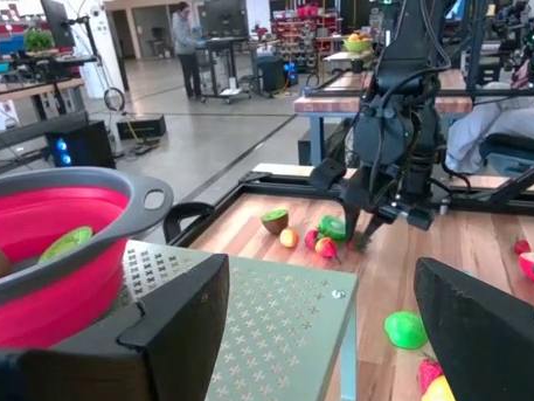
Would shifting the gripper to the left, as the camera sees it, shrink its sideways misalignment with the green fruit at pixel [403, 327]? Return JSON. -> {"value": "no"}
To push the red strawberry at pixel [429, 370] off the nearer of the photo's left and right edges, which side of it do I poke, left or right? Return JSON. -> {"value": "left"}
